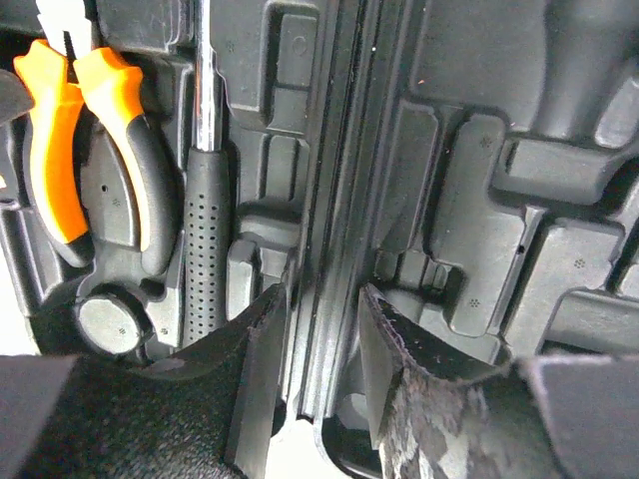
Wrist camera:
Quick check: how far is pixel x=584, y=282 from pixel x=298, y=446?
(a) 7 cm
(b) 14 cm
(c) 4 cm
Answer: (b) 14 cm
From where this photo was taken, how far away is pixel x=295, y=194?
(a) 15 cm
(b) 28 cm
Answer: (a) 15 cm
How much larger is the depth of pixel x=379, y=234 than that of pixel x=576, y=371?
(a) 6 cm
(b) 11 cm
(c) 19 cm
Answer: (b) 11 cm
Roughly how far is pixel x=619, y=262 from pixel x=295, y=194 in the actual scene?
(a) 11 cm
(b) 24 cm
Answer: (a) 11 cm
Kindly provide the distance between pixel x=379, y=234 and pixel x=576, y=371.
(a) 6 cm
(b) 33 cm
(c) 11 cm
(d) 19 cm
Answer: (c) 11 cm
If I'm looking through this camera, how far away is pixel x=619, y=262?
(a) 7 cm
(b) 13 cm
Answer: (b) 13 cm
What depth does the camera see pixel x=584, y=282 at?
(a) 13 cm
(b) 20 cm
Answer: (a) 13 cm
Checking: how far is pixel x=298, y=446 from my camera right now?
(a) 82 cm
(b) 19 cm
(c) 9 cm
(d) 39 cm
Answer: (b) 19 cm
